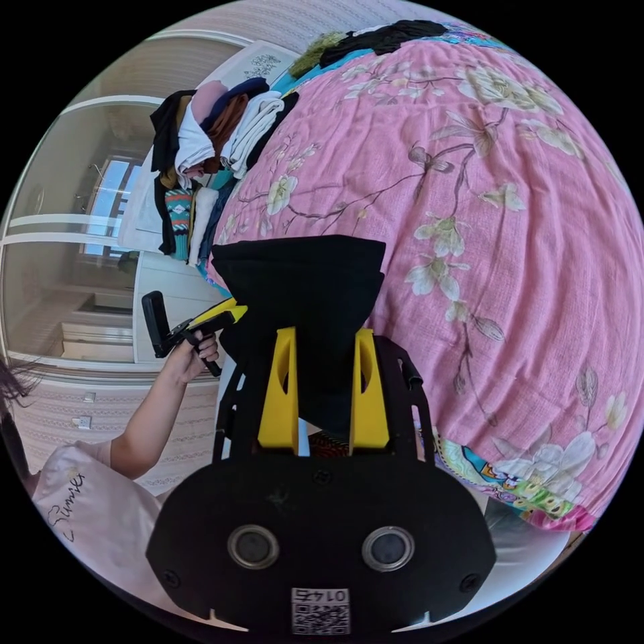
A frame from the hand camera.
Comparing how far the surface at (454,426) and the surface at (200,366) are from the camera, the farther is the surface at (200,366).
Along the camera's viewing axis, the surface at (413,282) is 14 cm out.
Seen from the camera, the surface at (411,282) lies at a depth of 14 cm.
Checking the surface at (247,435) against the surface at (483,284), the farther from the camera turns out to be the surface at (483,284).
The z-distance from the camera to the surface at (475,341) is 10 cm.
